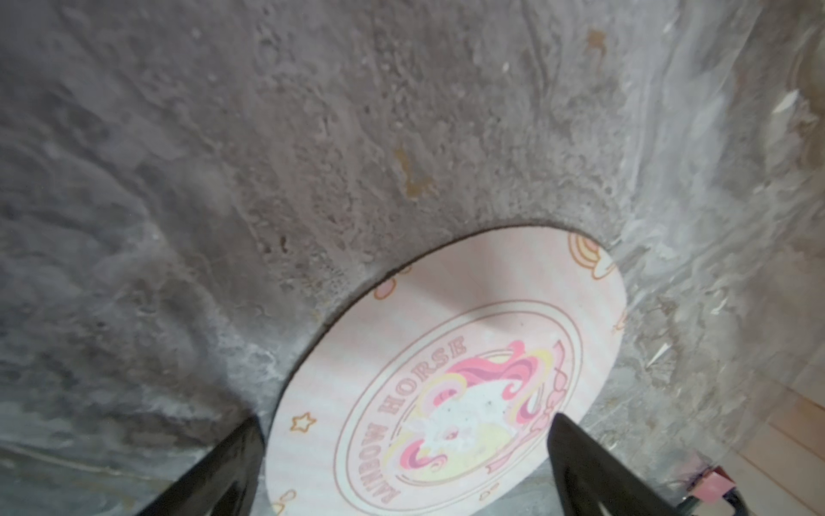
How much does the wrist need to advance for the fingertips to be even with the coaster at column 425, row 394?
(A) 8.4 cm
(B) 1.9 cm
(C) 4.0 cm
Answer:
B
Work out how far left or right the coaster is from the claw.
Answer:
0.8 cm right
